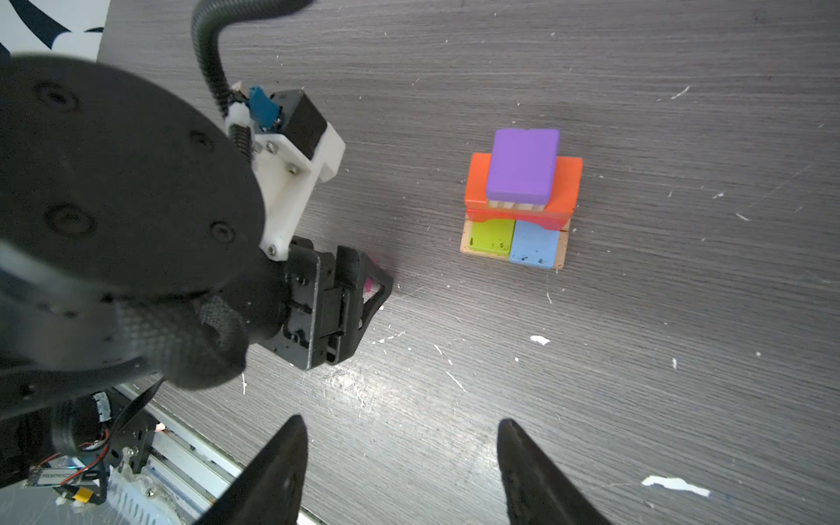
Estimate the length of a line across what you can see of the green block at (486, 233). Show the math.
Physical size: about 2.9 cm
Edges: (471, 231), (511, 238)
Apparent size = sqrt((511 - 471)^2 + (238 - 231)^2) = 41 px
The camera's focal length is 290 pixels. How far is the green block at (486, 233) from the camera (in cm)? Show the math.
Depth = focal length * physical size / apparent size = 290 * 2.9 / 41 = 20.5 cm
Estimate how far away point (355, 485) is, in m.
0.27
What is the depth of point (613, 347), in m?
0.20
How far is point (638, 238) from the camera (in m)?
0.20
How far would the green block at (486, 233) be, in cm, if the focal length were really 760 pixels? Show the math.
Depth = focal length * physical size / apparent size = 760 * 2.9 / 41 = 53.8 cm
